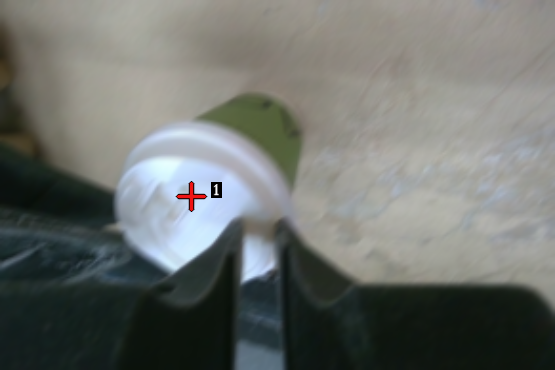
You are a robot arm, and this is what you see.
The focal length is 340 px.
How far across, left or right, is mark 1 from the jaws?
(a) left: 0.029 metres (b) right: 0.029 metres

a

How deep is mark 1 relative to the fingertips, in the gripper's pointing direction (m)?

0.008 metres

